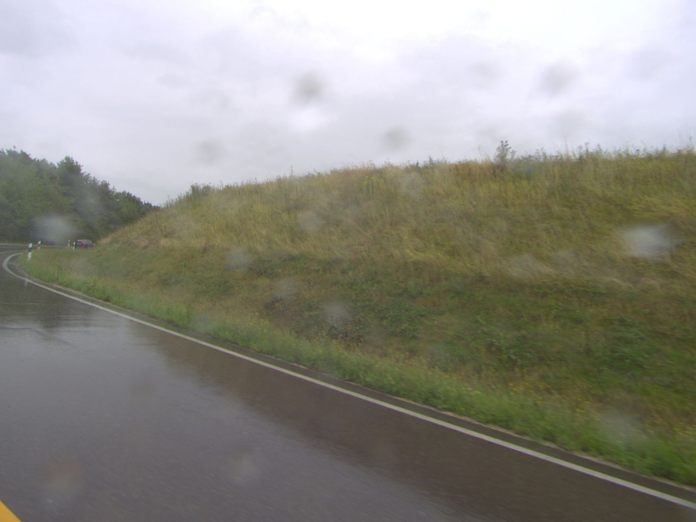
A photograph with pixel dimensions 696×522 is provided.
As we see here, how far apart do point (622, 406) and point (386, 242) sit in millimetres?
7984

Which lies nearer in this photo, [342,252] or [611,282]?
[611,282]

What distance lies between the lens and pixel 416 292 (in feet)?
36.1

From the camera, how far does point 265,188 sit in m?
24.2

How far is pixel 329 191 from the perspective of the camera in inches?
777

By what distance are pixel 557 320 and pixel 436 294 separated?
2.75m

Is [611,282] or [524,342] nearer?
[524,342]

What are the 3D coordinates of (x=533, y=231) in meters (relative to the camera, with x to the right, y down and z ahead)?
(5.10, -0.78, 12.19)

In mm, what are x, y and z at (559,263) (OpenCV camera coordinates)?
(5121, 69, 10725)

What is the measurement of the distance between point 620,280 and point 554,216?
343cm

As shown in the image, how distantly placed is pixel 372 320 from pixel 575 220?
641 cm

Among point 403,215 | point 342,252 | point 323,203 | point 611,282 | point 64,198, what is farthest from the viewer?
point 64,198

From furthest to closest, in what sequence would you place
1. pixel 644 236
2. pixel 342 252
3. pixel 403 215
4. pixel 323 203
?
pixel 323 203, pixel 403 215, pixel 342 252, pixel 644 236

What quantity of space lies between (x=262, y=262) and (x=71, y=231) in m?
71.6

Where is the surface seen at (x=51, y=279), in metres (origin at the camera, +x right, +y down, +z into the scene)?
(-10.45, 0.62, 14.56)

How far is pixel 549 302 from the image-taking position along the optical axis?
961 centimetres

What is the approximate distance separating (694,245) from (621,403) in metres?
5.42

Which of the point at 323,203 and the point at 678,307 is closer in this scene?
the point at 678,307

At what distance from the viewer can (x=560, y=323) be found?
896cm

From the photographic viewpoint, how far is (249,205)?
22.6 m

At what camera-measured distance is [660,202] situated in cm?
1175

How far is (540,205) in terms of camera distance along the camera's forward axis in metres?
13.0

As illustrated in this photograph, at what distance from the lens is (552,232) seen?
11.9m
